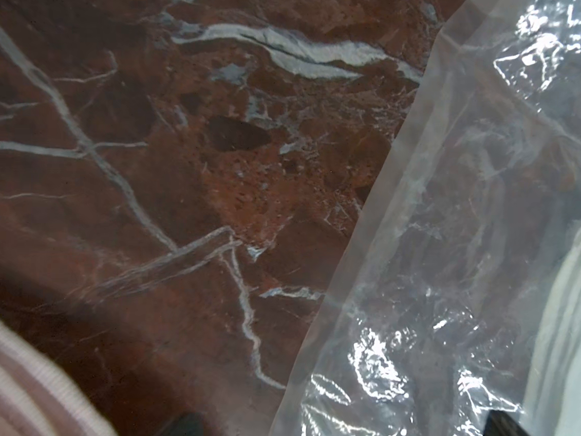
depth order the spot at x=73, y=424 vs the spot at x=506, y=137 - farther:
the spot at x=506, y=137
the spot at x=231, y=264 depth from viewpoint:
16.5 cm
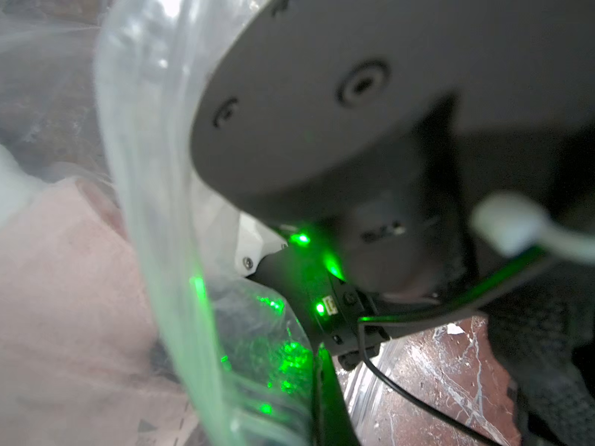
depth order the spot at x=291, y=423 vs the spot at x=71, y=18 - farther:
the spot at x=71, y=18
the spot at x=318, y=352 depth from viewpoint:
9.1 cm
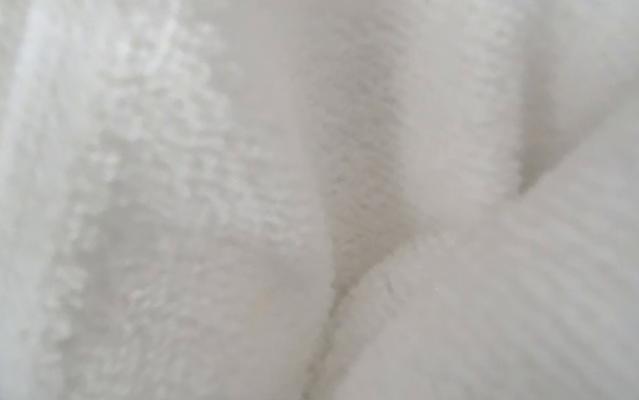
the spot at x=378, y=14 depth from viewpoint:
7.7 cm
